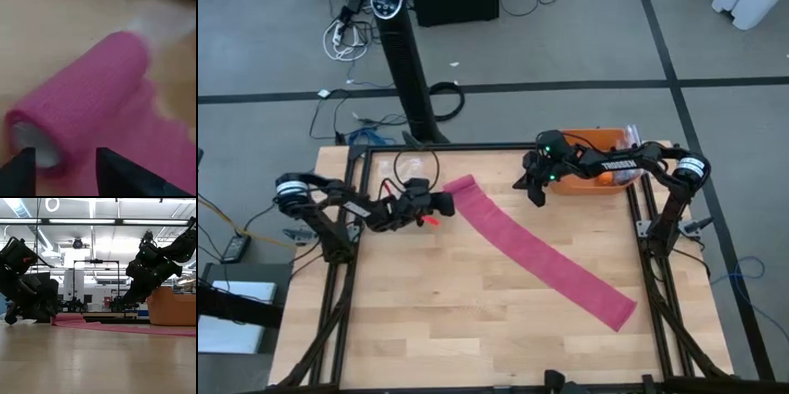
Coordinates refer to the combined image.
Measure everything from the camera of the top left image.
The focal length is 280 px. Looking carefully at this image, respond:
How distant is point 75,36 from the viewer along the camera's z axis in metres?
0.22

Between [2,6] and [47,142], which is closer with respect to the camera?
[47,142]

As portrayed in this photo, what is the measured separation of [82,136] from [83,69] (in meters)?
0.04

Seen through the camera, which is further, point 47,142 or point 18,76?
point 18,76

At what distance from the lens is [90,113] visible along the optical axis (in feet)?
0.43

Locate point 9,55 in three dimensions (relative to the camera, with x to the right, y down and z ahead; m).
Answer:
(-0.053, -0.026, 0.161)

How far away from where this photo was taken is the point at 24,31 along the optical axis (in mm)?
183

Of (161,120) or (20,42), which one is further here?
(161,120)

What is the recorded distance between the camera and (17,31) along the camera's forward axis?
7.02 inches

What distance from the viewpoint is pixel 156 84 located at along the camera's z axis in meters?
0.24

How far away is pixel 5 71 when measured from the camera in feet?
0.50

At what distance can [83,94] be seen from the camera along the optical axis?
0.13 m

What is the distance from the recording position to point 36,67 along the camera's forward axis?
17.0 centimetres

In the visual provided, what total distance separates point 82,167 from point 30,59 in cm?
7.6

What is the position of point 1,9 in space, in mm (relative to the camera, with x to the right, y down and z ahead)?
(-65, -60, 180)

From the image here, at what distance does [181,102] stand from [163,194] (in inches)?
7.46

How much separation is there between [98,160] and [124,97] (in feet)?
0.22

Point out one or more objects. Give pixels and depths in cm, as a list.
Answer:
- short roll (80, 98): 13.1 cm
